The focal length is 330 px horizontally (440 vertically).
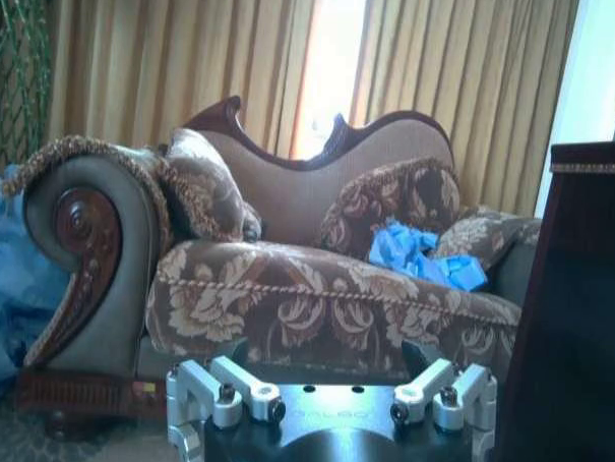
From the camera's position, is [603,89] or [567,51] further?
[567,51]

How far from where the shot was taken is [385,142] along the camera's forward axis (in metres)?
2.010

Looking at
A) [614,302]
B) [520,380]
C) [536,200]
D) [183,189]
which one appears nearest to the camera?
[614,302]

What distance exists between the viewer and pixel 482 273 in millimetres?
1254

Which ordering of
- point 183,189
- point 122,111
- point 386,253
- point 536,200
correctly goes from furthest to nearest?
point 536,200 → point 122,111 → point 386,253 → point 183,189

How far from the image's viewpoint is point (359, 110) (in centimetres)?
253.4

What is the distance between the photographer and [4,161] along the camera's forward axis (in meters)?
1.836

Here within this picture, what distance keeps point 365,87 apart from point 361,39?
258 millimetres

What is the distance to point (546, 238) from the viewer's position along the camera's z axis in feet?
2.387

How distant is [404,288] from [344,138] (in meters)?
1.074

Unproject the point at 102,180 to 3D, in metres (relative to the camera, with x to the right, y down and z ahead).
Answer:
(-0.511, -0.094, 0.825)

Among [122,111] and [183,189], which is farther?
[122,111]

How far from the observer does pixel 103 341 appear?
86.4 centimetres

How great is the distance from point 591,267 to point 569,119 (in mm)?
2991

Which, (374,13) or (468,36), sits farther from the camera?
(468,36)

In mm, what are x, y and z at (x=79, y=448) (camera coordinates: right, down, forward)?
(-615, 439, 883)

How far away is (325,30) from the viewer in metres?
2.391

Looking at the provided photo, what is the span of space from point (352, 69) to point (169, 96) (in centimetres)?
130.2

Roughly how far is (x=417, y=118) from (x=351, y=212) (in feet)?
2.922

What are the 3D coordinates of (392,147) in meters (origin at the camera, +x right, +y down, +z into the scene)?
(0.520, -0.382, 2.017)

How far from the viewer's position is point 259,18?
2.297 meters

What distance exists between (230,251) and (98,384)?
1.411 feet

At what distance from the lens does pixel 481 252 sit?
1355 mm
